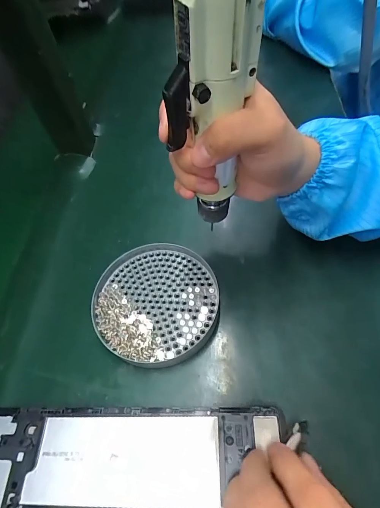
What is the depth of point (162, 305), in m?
0.276
